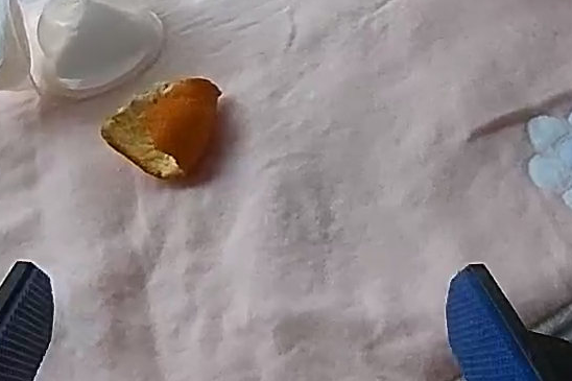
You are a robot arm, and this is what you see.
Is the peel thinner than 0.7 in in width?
no
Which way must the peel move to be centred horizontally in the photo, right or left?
right
